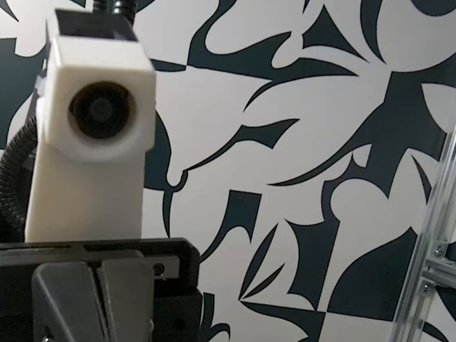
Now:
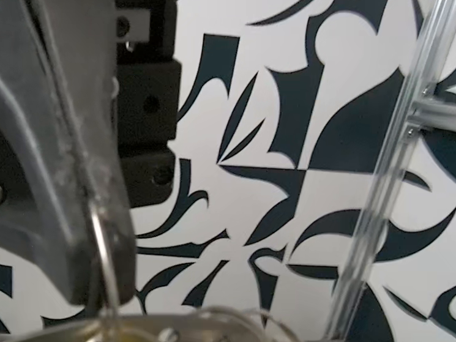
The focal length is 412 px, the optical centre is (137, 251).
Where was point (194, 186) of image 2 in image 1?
[217, 319]
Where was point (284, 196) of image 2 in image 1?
[304, 335]
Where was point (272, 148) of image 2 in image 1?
[291, 290]
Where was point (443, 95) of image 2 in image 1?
[455, 257]
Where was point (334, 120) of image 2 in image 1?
[351, 270]
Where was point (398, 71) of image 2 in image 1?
[411, 230]
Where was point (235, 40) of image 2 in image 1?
[257, 196]
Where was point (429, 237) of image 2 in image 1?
out of view
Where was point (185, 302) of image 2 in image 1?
out of view
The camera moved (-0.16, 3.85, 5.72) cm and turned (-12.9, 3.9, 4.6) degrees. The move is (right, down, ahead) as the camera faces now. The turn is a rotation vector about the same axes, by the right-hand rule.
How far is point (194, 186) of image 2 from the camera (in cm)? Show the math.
Same point in image 1: (217, 319)
Lens distortion: small, but non-square pixels can throw off triangulation
Depth ≈ 69.7 cm
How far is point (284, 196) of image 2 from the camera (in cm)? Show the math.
Same point in image 1: (304, 335)
Lens distortion: small, but non-square pixels can throw off triangulation
Depth ≈ 72.6 cm
